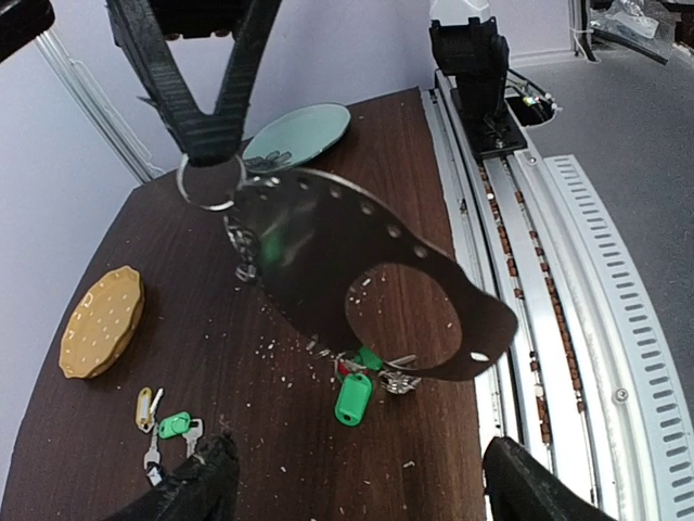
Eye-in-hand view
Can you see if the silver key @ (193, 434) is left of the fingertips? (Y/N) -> Y.
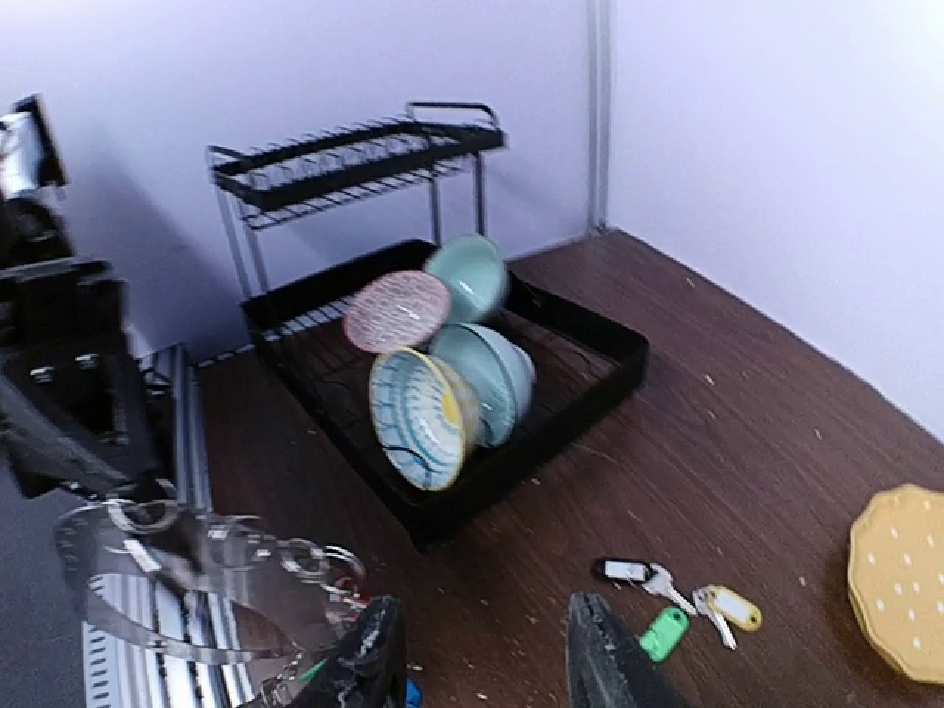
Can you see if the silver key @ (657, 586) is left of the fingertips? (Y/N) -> N.
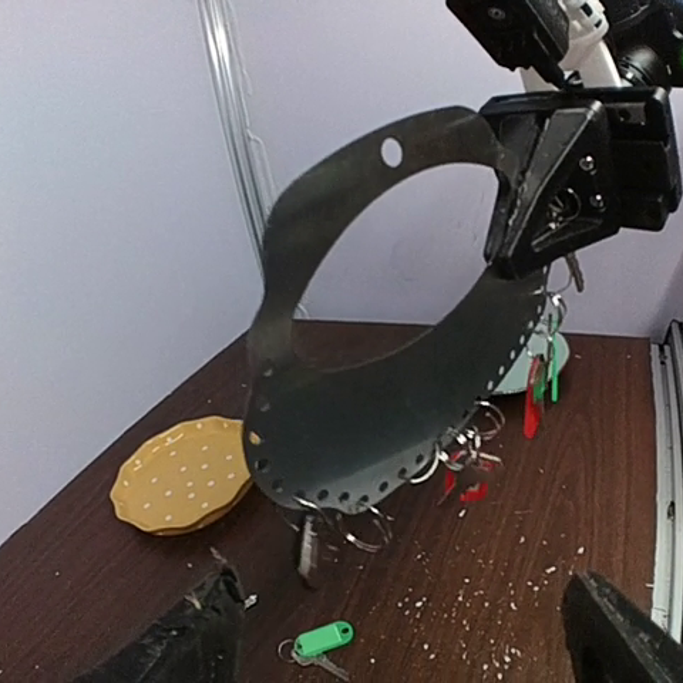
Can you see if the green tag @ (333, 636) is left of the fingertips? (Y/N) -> Y.
